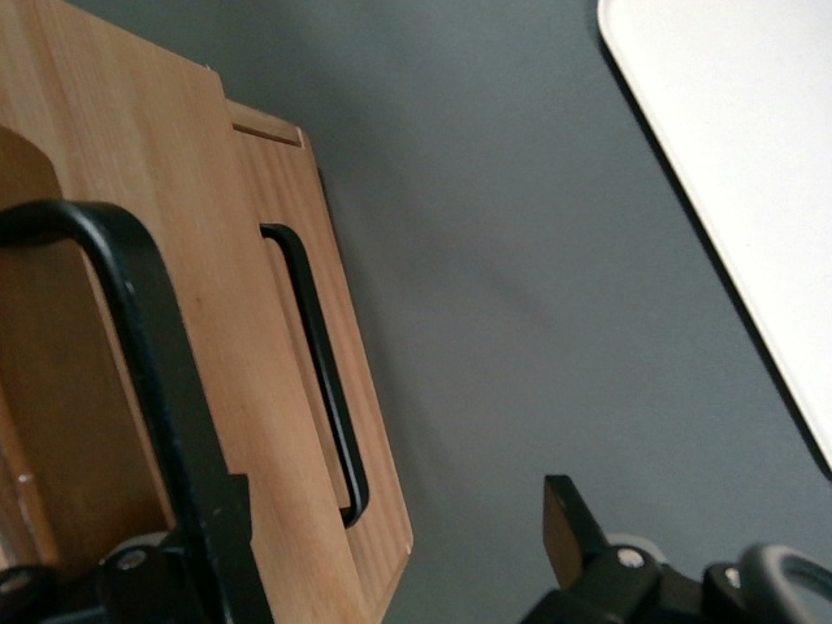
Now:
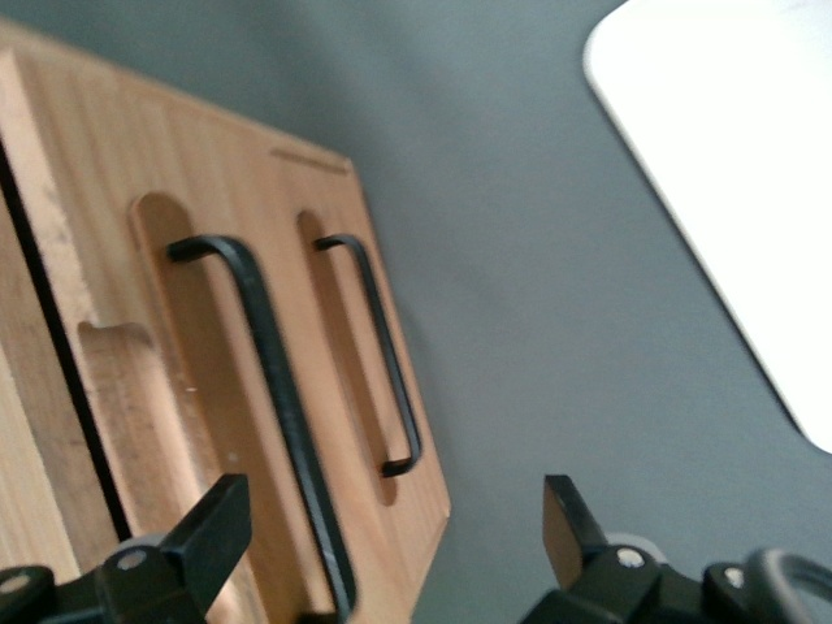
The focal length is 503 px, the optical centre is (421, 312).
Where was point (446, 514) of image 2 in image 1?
[407, 551]
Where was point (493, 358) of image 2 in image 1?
[469, 373]
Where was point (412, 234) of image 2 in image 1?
[376, 221]
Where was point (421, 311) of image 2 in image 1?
[385, 313]
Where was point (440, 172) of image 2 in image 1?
[410, 145]
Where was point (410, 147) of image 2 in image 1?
[375, 113]
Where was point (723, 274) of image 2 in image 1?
[754, 284]
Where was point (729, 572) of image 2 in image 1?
on the gripper
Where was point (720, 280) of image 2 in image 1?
[750, 291]
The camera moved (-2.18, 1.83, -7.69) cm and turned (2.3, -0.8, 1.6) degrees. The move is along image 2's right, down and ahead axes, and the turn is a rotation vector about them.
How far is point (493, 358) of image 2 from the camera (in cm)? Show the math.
Match in image 1: (469, 373)
Lens distortion: small
Without the rotation = (469, 373) rotated by (-2.3, 0.8, -1.6) degrees = (478, 392)
Disparity in y = 392 - 358 = 34 px
Pixels from centre = 392 - 312 = 80 px
Depth = (focal length × move down - pixels from centre × move ahead) / disparity = (503 × 1.83 - 80 × (-7.69)) / 34 = (920.49 - (-615.2)) / 34 = 1535.69 / 34 = 45.2 cm
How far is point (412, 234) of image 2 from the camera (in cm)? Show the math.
Match in image 1: (376, 221)
Lens distortion: small
Without the rotation = (376, 221) rotated by (-2.3, 0.8, -1.6) degrees = (381, 243)
Disparity in x = 381 - 412 = -31 px
Pixels from centre = 381 - 421 = -40 px
Depth = (focal length × move right - pixels from centre × move ahead) / disparity = (503 × (-2.18) - (-40) × (-7.69)) / (-31) = (-1096.54 - 307.6) / (-31) = -1404.14 / (-31) = 45.3 cm
